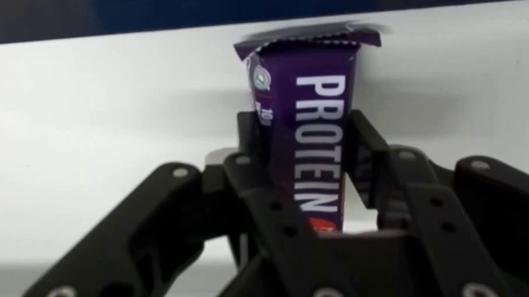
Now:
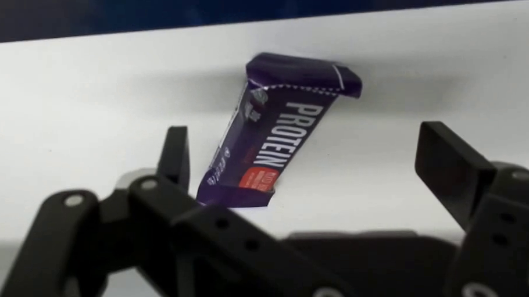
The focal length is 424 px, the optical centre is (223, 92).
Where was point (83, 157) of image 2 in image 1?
[67, 173]
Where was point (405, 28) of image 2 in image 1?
[408, 31]
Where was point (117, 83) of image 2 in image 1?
[99, 93]
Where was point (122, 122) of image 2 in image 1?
[107, 135]
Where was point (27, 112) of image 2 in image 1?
[5, 124]
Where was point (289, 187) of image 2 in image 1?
hidden
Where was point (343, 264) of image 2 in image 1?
on the gripper
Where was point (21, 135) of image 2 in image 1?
[1, 148]
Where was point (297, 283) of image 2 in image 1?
on the gripper
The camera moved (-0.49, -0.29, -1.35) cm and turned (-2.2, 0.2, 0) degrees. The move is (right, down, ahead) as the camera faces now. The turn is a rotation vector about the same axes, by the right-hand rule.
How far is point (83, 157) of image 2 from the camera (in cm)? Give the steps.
Match in image 1: (67, 173)
Lens distortion: small
Without the rotation = (67, 173) rotated by (2.2, -0.2, 0) degrees = (66, 156)
Disparity in x = 66 - 83 = -17 px
Pixels from centre = 66 - 223 = -157 px
Depth = (focal length * move right - pixels from centre * move ahead) / disparity = (424 * (-0.49) - (-157) * (-1.35)) / (-17) = (-207.76 - 211.95) / (-17) = -419.71 / (-17) = 24.7 cm
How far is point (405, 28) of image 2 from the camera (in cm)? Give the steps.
Match in image 1: (408, 31)
Lens distortion: small
Without the rotation = (408, 31) rotated by (2.2, -0.2, 0) degrees = (407, 14)
Disparity in y = 14 - 28 = -14 px
Pixels from centre = 14 - 92 = -78 px
Depth = (focal length * move down - pixels from centre * move ahead) / disparity = (424 * (-0.29) - (-78) * (-1.35)) / (-14) = (-122.96 - 105.3) / (-14) = -228.26 / (-14) = 16.3 cm
